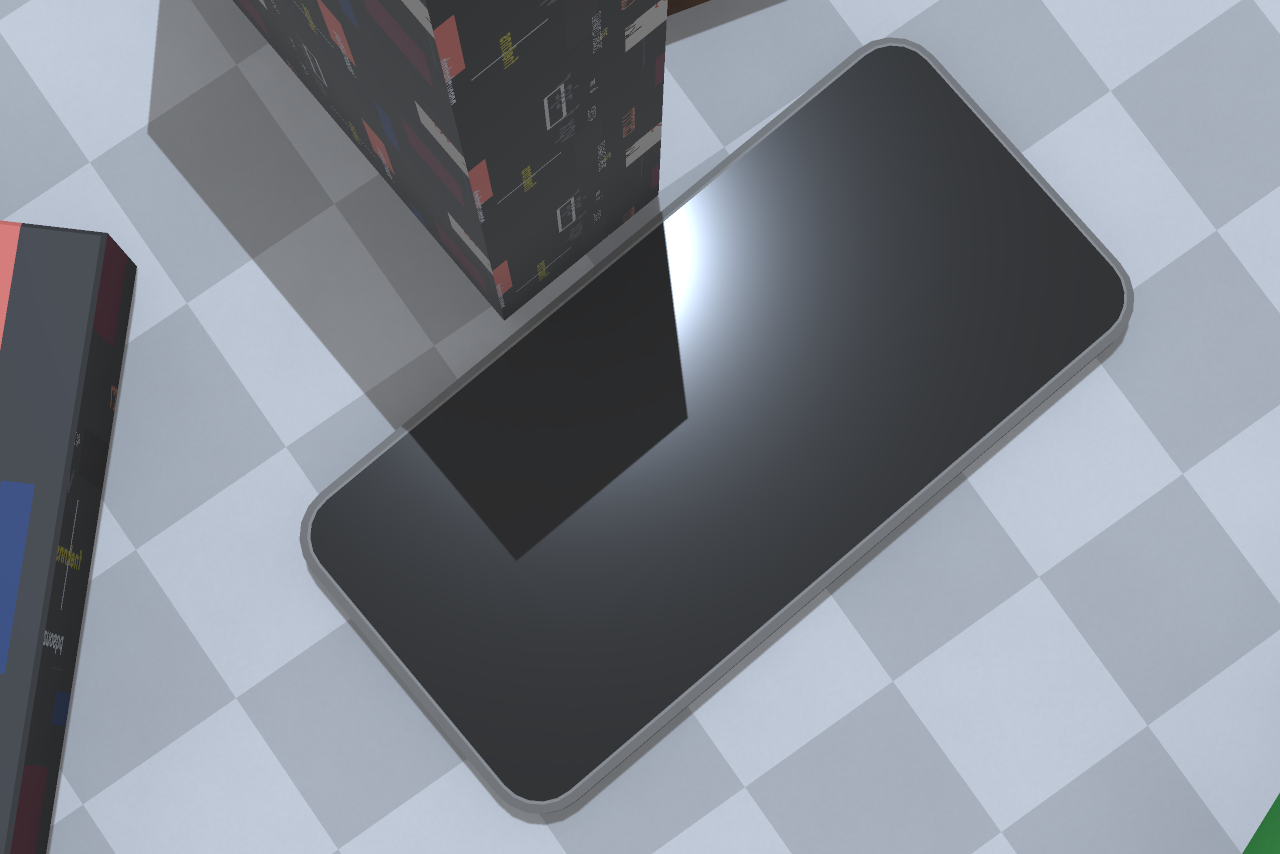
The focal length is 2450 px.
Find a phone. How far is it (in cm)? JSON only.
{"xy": [715, 423], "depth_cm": 42.0}
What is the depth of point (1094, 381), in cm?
43.0
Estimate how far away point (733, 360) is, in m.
0.422
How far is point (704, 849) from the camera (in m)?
0.417
